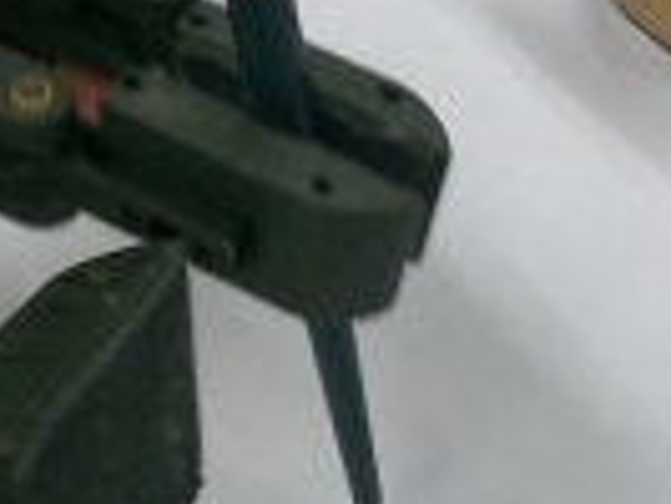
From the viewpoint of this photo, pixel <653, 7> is 0.28 m away.
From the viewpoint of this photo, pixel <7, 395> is 0.07 m away.
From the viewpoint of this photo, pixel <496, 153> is 0.27 m away.
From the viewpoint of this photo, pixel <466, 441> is 0.22 m away.
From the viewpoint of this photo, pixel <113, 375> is 0.08 m away.
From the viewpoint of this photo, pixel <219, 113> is 0.14 m away.
